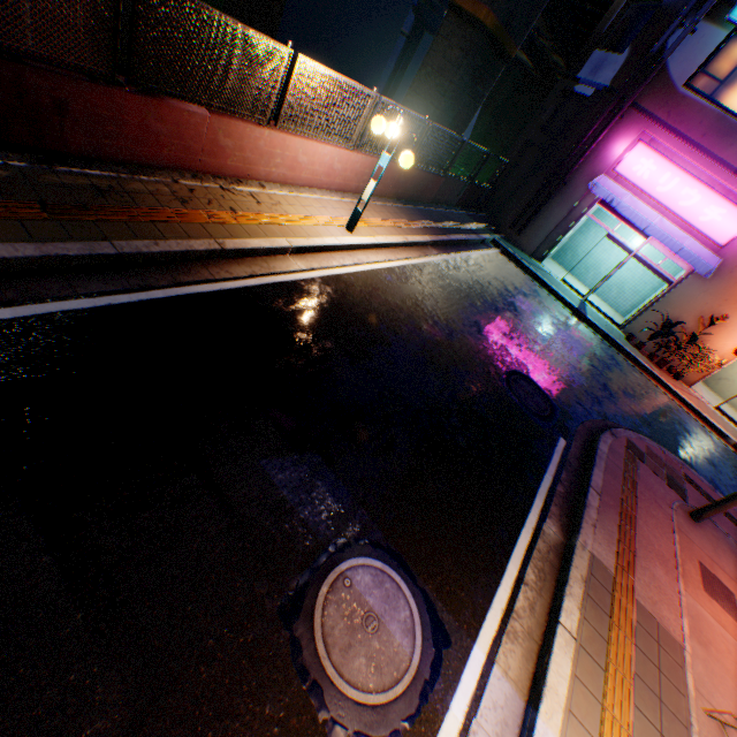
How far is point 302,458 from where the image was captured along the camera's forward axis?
3.93 meters

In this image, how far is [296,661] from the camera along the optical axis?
2.75 m

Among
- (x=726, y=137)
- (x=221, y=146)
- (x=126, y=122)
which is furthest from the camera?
(x=726, y=137)

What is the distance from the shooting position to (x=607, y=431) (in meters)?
7.82

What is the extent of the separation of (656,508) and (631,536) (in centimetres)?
153

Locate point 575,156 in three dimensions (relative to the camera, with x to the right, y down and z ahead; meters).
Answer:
(7.92, -8.14, 14.12)

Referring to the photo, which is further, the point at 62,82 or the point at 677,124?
the point at 677,124

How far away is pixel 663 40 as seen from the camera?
11.7m

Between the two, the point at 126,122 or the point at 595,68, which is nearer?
the point at 126,122

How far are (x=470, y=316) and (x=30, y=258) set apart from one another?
7817mm

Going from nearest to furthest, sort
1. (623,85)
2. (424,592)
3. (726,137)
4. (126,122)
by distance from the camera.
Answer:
(424,592), (126,122), (726,137), (623,85)

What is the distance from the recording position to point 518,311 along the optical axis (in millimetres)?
10977

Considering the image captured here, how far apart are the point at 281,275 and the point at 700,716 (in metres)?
7.58

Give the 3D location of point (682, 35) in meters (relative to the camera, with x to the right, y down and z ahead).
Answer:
(9.76, -10.37, 11.46)

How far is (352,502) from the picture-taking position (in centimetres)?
388

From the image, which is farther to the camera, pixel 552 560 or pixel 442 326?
pixel 442 326

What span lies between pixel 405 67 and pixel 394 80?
2.19 meters

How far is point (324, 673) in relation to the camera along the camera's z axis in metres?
2.78

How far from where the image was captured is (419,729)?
9.33ft

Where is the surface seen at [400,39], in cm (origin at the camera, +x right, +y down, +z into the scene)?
(419, -4352, 4878)

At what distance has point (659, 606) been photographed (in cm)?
487

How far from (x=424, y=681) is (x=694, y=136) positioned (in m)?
17.2

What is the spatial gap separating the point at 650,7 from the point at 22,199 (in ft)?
65.4
